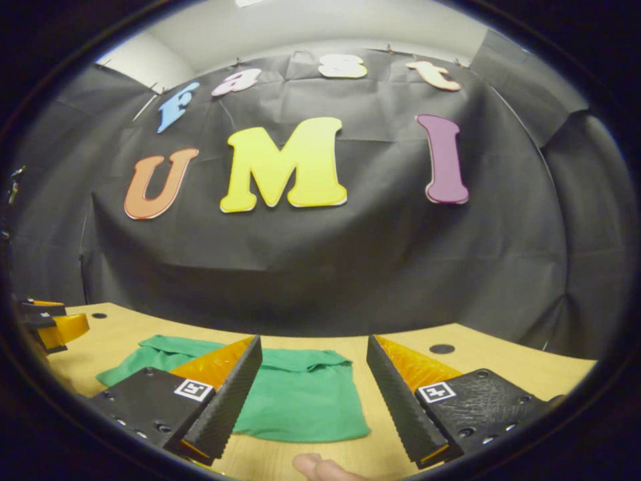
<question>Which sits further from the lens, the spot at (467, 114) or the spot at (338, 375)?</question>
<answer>the spot at (467, 114)</answer>
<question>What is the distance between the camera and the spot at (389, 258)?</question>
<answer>~506 millimetres</answer>
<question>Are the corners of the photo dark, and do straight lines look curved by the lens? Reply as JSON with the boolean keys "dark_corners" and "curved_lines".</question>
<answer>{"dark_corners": true, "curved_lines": true}</answer>
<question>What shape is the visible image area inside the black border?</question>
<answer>It is a rounded oval, like the view through a fisheye lens.</answer>
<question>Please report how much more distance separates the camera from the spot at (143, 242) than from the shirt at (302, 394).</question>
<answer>~299 millimetres</answer>
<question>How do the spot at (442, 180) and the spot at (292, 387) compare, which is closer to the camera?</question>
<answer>the spot at (292, 387)</answer>
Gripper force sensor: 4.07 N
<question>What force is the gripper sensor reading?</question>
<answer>The gripper force sensor reads 4.07 N.</answer>
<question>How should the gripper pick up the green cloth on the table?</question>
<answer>It should pinch a fold or edge of the cloth gently between its jaws and lift slowly so the fabric doesn't bunch up.</answer>
